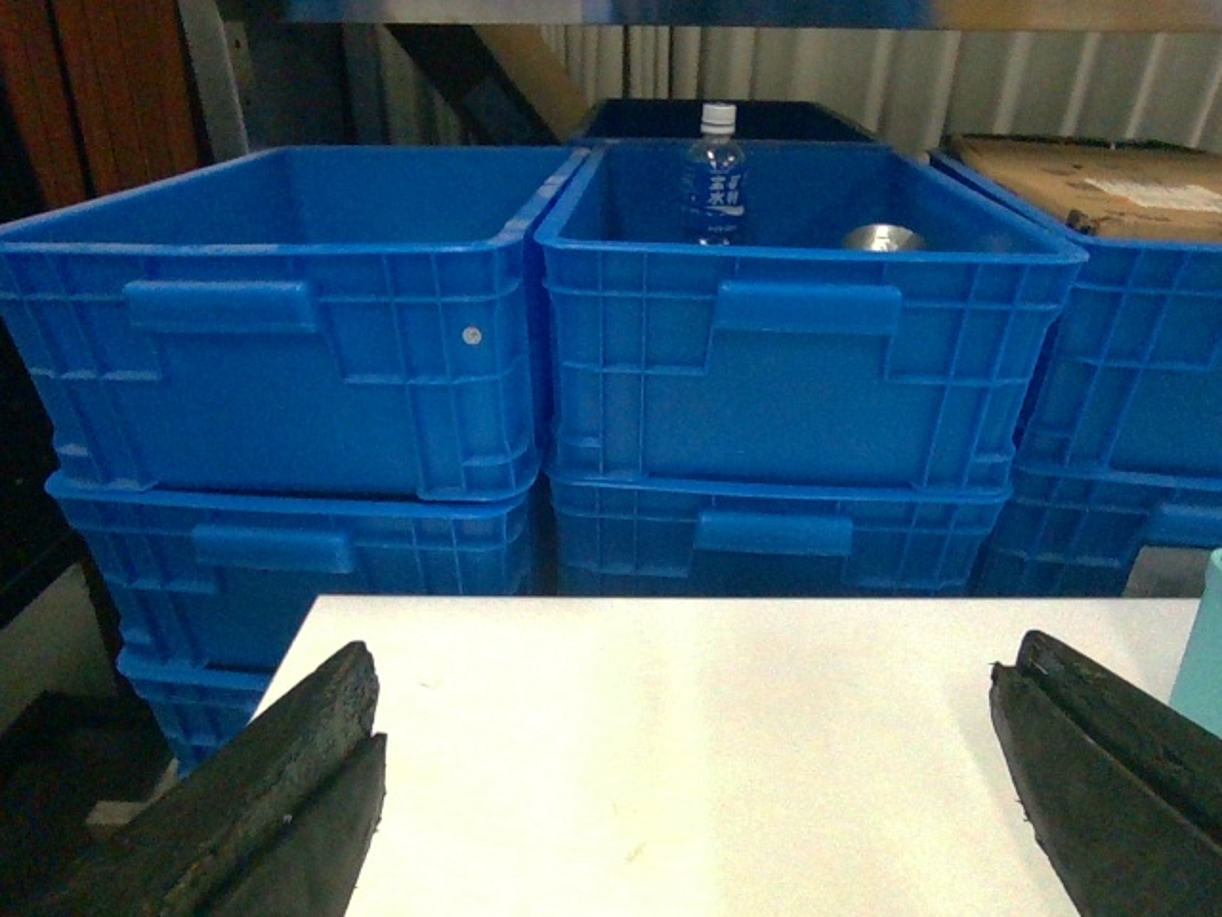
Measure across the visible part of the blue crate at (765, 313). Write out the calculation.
True span: about 29.2 cm
Endpoints: (553, 309), (1051, 319)
Span in the image = sqrt((1051 - 553)^2 + (319 - 309)^2) = 498 px
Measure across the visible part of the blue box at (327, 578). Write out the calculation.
True span: about 30.0 cm
Endpoints: (99, 568), (529, 588)
Span in the image = sqrt((529 - 99)^2 + (588 - 568)^2) = 430 px
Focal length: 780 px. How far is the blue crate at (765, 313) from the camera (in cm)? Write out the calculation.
Distance = focal length * true span / span in the image = 780 * 29.2 / 498 = 45.7 cm
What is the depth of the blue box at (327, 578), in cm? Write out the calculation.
Distance = focal length * true span / span in the image = 780 * 30.0 / 430 = 54.4 cm
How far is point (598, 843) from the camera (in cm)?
34.7
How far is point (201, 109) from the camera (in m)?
0.764
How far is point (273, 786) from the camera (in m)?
0.080
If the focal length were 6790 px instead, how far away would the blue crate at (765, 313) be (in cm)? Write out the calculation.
Distance = focal length * true span / span in the image = 6790 * 29.2 / 498 = 398.1 cm
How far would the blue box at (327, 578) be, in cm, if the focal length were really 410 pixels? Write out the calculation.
Distance = focal length * true span / span in the image = 410 * 30.0 / 430 = 28.6 cm
